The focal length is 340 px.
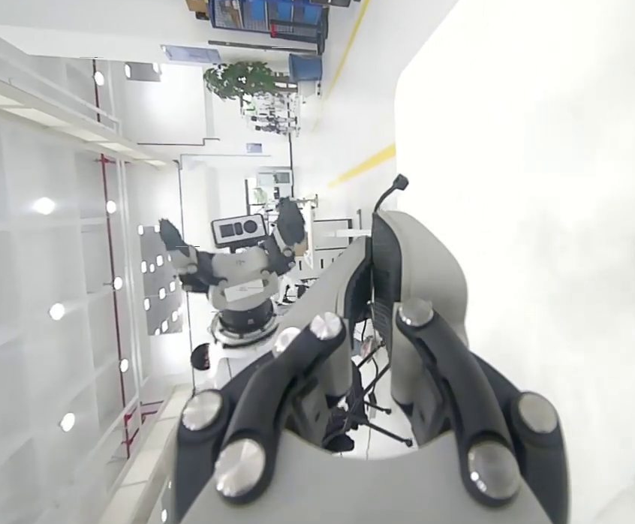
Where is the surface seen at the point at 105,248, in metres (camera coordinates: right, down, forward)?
(-3.642, -0.301, 6.645)

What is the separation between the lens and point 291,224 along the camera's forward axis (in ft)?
1.205

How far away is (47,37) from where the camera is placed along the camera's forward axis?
4484mm

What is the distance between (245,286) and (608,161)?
34.5cm

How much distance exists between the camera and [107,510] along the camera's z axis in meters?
6.211

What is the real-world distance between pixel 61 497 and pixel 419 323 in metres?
7.016

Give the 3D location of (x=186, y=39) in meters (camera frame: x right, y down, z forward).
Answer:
(-1.648, -2.907, 4.406)

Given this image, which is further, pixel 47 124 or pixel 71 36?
pixel 47 124

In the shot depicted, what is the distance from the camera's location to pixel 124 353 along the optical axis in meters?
6.860

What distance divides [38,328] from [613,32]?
252.59 inches

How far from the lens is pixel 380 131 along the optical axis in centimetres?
272.6

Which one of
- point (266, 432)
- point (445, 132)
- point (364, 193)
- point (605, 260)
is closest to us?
point (266, 432)

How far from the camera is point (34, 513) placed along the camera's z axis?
16.413 ft

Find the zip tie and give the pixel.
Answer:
(386,197)

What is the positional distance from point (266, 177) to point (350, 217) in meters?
3.346

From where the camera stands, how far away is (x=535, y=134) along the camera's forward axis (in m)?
0.268

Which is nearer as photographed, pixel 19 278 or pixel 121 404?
pixel 19 278

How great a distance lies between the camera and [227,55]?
4.948 meters
